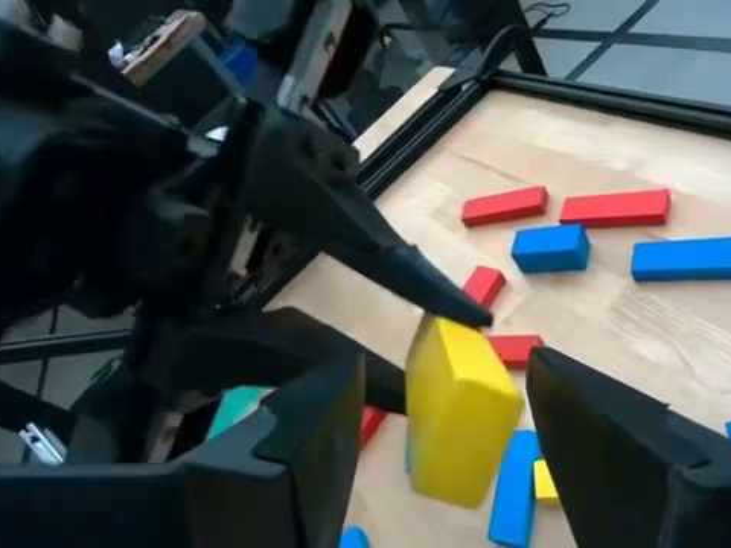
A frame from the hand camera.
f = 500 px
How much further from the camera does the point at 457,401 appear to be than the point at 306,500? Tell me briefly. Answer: Looks like 3 cm.
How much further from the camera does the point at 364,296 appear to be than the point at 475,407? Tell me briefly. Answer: Looks like 49 cm.
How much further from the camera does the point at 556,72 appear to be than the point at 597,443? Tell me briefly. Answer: Looks like 211 cm.
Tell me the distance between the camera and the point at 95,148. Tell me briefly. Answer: That's 12 cm.
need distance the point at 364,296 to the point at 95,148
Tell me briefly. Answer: Best guess: 46 cm.
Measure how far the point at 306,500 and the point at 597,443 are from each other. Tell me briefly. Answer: It comes to 4 cm.
